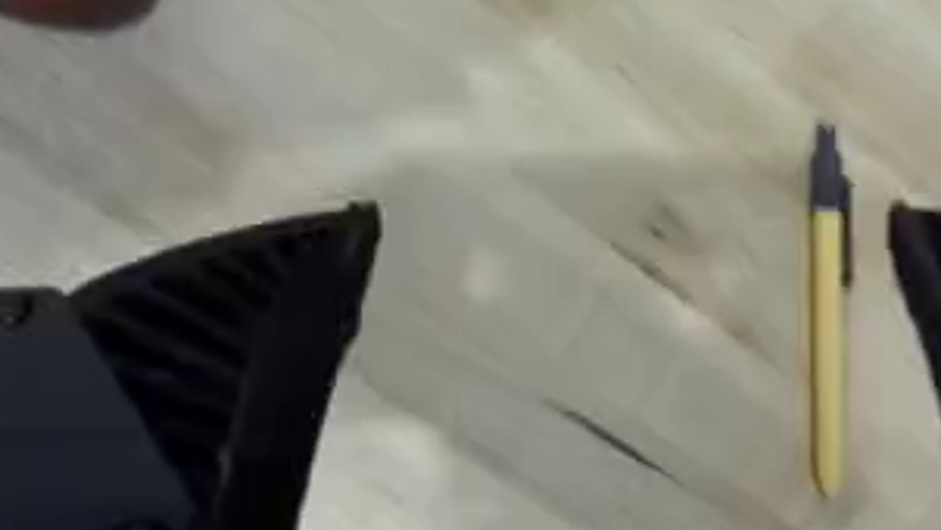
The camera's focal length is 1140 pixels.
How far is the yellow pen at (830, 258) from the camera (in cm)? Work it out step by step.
Real size ≈ 14.5 cm
Opposite edges: (830, 126), (830, 497)
Size in pixels = 497 - 126 = 371 px
Distance = focal length · real size / size in pixels = 1140 · 14.5 / 371 = 44.6 cm
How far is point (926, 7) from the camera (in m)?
0.462
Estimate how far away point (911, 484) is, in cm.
46.1
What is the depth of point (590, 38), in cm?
42.7
